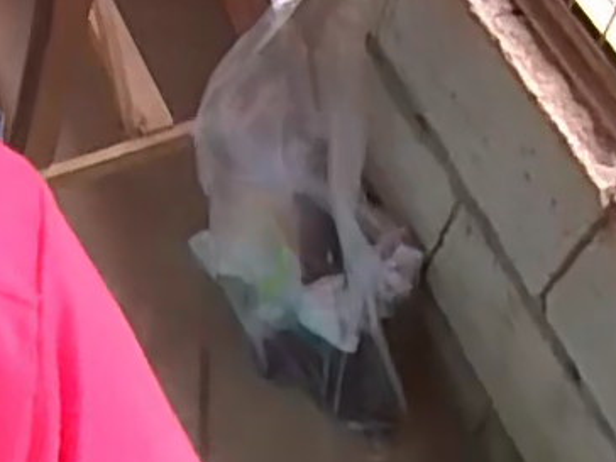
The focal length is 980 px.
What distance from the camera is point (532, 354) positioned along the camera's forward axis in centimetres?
114.5

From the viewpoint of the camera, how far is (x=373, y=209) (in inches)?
53.57

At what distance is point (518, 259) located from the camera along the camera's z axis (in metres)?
1.12

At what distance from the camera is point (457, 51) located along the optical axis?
113.7 centimetres

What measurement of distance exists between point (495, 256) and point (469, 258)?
0.176ft

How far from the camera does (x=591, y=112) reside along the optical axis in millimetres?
1000

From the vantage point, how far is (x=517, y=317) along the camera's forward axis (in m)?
1.16

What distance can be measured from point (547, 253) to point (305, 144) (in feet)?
1.54

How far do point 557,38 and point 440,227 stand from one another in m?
0.32

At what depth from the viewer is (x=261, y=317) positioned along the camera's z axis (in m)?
1.38

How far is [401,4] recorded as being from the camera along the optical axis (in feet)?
3.94

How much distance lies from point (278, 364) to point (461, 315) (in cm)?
27.5

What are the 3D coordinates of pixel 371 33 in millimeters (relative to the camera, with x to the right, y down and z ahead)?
(80, -255, 1274)

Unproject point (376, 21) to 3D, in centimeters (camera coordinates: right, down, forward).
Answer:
(8.5, -26.5, 125.0)

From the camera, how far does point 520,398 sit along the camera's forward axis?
3.895ft

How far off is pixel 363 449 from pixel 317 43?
0.55 m

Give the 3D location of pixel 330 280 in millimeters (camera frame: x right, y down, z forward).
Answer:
(29, 64, 1294)
